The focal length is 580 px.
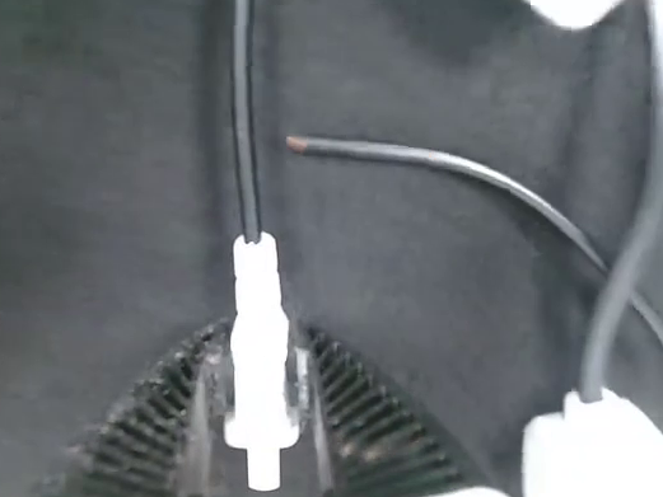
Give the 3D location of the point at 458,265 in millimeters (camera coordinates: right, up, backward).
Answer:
(28, -4, -129)

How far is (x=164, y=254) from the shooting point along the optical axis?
0.122 m

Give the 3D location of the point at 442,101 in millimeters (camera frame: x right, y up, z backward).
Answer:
(21, 29, -115)

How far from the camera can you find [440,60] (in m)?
0.111

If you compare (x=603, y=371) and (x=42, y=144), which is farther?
(x=603, y=371)

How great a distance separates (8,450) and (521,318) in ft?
0.421

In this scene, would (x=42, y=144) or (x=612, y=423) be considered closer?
(x=42, y=144)

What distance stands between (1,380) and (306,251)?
7.8cm

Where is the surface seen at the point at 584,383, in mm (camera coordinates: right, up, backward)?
(60, -32, -141)

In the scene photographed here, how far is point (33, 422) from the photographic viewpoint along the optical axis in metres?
0.136

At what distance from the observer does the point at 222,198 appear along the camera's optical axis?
0.118 m

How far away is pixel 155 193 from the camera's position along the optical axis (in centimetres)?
11.6

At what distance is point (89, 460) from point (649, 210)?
115mm

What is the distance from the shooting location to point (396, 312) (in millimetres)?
132

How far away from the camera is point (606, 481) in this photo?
131 millimetres

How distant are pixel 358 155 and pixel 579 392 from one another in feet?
0.264

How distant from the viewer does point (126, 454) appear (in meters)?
0.088

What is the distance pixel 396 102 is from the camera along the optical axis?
0.114m

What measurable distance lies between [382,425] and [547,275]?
0.058m

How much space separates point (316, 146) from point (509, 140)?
1.53 inches
